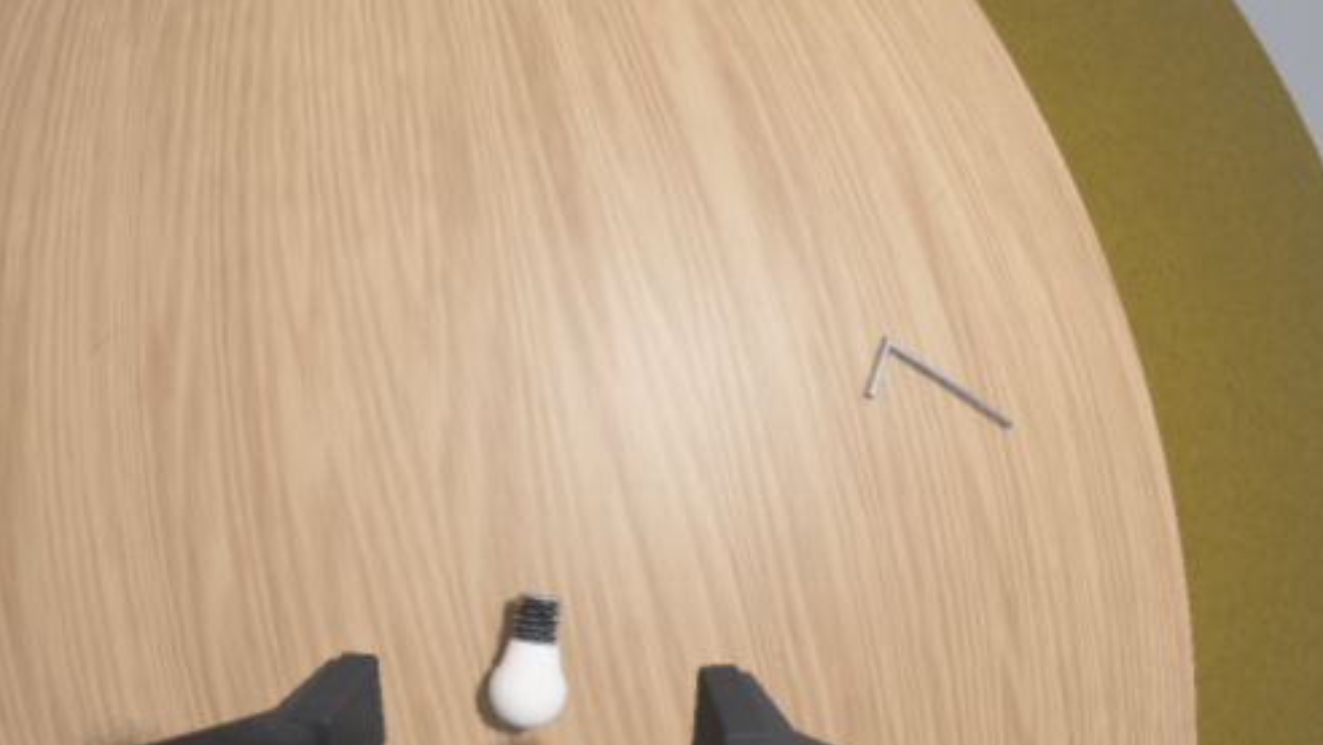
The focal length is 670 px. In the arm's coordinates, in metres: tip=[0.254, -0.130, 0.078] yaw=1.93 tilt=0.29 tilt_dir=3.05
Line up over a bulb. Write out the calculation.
Bulb: pixel (531, 665)
Going straight down, the gripper lands at: (522, 653)
Gap right in the image ~ 0.003 m
Gap up in the image ~ -0.003 m
Image right, in the arm's axes = (cos(yaw), sin(yaw)) = (cos(1.93), sin(1.93)) = (-0.352, 0.936)
Image up, in the arm's axes = (-sin(yaw), cos(yaw)) = (-0.936, -0.352)
Move = gap right * image right + gap up * image up = 0.003 * (-0.352, 0.936) + (-0.003) * (-0.936, -0.352) = (0.002, 0.004) m
New position = tip + move = (0.254, -0.130) + (0.002, 0.004) = (0.256, -0.126) m
Distance to move = sqrt(0.002**2 + 0.004**2) = 0.004 m
Lined up before moving (within 0.02 m)? 0.004 < 0.02, so yes
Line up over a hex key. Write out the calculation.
Hex key: pixel (929, 369)
Going straight down, the gripper lands at: (522, 653)
Gap right in the image ~ 0.150 m
Gap up in the image ~ 0.097 m
Image right, in the arm's axes = (cos(yaw), sin(yaw)) = (cos(1.93), sin(1.93)) = (-0.352, 0.936)
Image up, in the arm's axes = (-sin(yaw), cos(yaw)) = (-0.936, -0.352)
Move = gap right * image right + gap up * image up = 0.150 * (-0.352, 0.936) + 0.097 * (-0.936, -0.352) = (-0.144, 0.106) m
New position = tip + move = (0.254, -0.130) + (-0.144, 0.106) = (0.110, -0.024) m
Distance to move = sqrt((-0.144)**2 + 0.106**2) = 0.179 m
Lined up before moving (within 0.02 m)? 0.179 >= 0.02, so no
